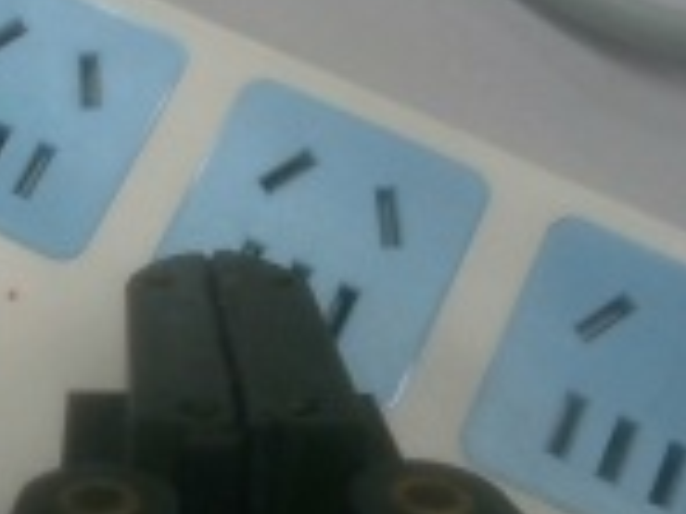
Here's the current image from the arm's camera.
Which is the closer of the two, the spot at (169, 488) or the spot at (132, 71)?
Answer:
The spot at (169, 488).
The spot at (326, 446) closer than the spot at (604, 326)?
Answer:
Yes.
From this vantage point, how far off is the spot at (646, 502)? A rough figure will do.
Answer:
5 in.
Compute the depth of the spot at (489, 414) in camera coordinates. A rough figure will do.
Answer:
5 in.
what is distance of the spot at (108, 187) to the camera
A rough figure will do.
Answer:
5 in.
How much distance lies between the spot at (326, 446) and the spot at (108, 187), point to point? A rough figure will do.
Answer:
2 in.
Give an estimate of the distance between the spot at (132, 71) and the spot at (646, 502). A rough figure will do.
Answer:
3 in.
